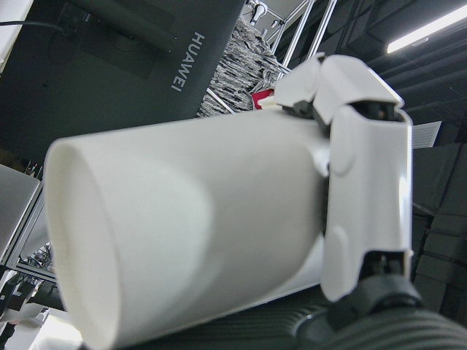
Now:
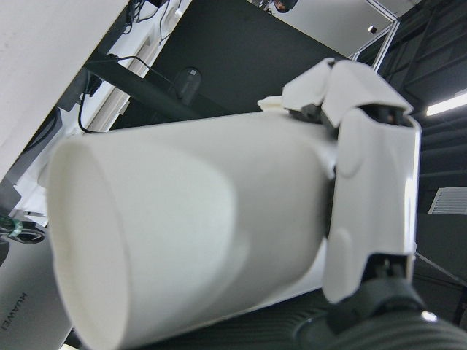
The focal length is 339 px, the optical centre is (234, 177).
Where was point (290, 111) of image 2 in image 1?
moved
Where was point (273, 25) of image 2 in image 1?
out of view
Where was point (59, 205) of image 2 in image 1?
moved
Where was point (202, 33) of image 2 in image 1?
out of view
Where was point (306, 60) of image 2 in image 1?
out of view
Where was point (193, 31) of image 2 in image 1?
out of view
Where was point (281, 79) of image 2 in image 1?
out of view
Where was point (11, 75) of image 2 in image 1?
out of view
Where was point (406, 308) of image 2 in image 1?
on the gripper
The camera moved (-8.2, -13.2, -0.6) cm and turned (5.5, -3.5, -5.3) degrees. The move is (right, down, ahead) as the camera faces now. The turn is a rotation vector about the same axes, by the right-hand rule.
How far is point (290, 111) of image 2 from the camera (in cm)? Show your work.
In image 1: it moved, so can't triangulate
Depth ≈ 12.4 cm
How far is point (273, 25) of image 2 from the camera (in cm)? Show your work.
In image 1: out of view, so can't triangulate
Depth ≈ 63.1 cm
